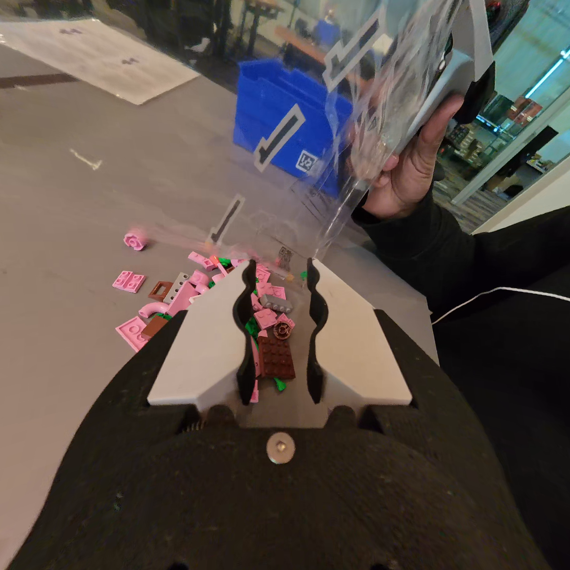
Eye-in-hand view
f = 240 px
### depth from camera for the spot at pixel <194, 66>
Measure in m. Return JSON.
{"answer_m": 2.003}

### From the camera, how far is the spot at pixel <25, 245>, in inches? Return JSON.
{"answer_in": 7.0}

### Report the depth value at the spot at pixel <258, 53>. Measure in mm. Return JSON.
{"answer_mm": 2531}

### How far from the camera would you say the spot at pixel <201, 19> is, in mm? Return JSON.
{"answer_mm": 2253}

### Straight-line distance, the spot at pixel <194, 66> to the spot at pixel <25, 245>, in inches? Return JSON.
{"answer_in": 103.4}

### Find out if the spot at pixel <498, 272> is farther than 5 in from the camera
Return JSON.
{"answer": true}

